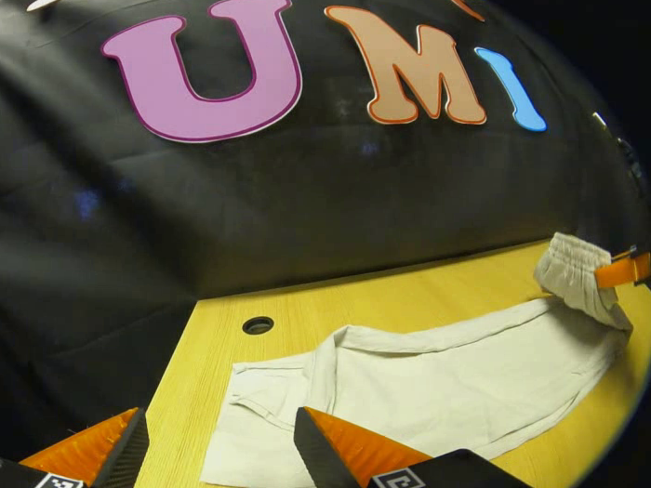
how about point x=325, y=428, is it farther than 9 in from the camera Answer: No
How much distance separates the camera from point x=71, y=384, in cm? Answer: 40.2 cm
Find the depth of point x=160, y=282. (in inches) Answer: 19.3 in
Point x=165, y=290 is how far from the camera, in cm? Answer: 49.8 cm
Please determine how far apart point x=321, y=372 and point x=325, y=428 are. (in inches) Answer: 8.4 in
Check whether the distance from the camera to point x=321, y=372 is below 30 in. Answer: Yes
